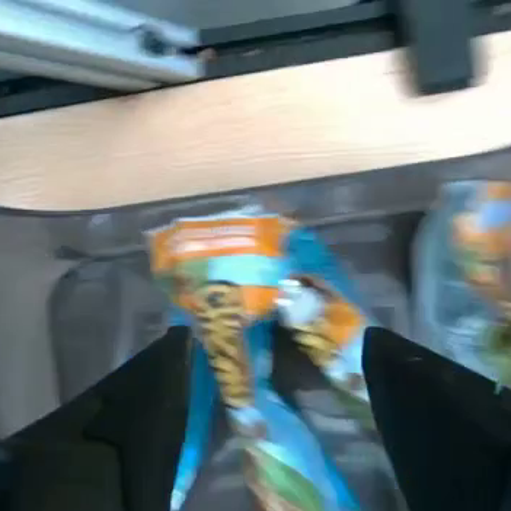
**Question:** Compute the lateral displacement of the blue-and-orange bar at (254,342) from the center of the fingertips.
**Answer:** Left 0.2 in.

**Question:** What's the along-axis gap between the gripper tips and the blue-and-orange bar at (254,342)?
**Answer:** 1.1 in.

